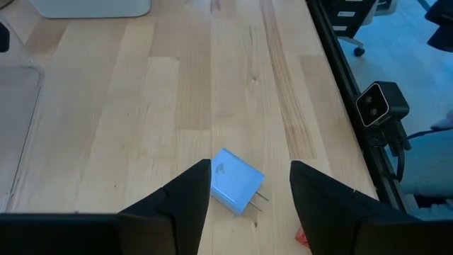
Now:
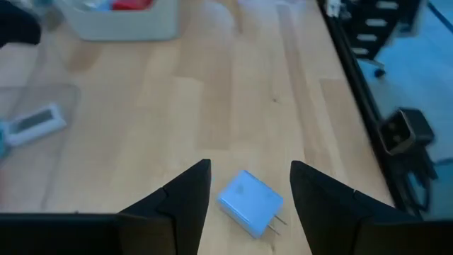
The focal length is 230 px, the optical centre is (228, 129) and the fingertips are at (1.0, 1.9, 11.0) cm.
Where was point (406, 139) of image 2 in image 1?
[383, 112]
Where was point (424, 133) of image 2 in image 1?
[399, 105]
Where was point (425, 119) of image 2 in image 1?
[401, 92]
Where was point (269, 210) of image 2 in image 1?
[250, 188]
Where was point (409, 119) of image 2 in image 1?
[385, 92]
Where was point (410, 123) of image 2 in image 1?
[387, 97]
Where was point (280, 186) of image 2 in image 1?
[262, 164]
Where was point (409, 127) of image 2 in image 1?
[386, 100]
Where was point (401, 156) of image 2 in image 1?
[377, 128]
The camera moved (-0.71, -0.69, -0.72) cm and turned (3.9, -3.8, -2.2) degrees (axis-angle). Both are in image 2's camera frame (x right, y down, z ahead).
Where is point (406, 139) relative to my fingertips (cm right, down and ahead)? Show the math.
Same point in image 1: (383, 112)
Lens distortion: small
Corrected for the turn = (383, 112) rotated by (-3.9, 3.8, 2.2) degrees = (406, 134)
Disparity in y = 134 - 139 = -5 px, too small to triangulate
Depth by eye ≈ 25.8 cm
Right of the camera ≈ 20.3 cm
Down from the camera ≈ 1.1 cm
From the fingertips = (right, down, depth) - fingertips = (20.3, 1.1, 25.8) - (1.0, 1.9, 11.0) = (19.3, -0.8, 14.8) cm
Would closing now pinch that exact spot? no
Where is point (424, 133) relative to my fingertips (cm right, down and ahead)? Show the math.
Same point in image 1: (399, 105)
Lens distortion: small
Corrected for the turn = (399, 105) rotated by (-3.9, 3.8, 2.2) degrees = (424, 127)
Disparity in y = 127 - 133 = -6 px, too small to triangulate
Depth by eye ≈ 25.0 cm
Right of the camera ≈ 21.6 cm
Down from the camera ≈ 0.4 cm
From the fingertips = (right, down, depth) - fingertips = (21.6, 0.4, 25.0) - (1.0, 1.9, 11.0) = (20.6, -1.5, 14.0) cm
Would closing now pinch that exact spot? no
